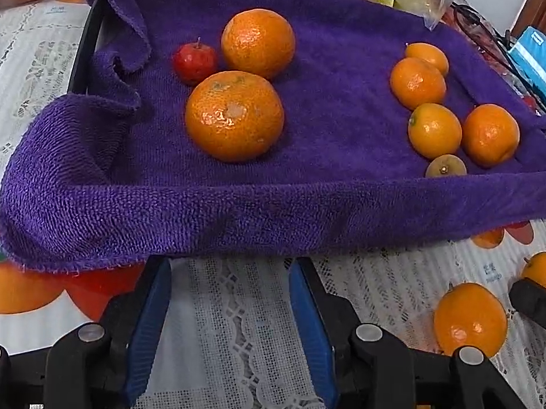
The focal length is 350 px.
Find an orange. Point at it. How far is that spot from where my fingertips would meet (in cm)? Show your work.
Where the fingertips would meet: at (229, 268), depth ≈ 13.1 cm
Orange: at (235, 115), depth ≈ 14.0 cm
Ahead = object depth − fingertip depth = 14.0 − 13.1 = 0.9 cm
Right of the fingertips ≈ 0.2 cm
Down from the fingertips ≈ -5.9 cm
Straight-line distance = √(ahead² + right² + down²) = √(0.9² + 0.2² + (-5.9)²) = 6.0 cm
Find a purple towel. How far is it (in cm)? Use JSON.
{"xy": [65, 206], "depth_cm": 9.5}
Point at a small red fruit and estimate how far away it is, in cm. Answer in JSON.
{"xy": [193, 61], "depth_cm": 18.1}
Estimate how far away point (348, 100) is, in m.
0.213
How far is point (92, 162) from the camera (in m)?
0.115
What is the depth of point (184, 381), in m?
0.102
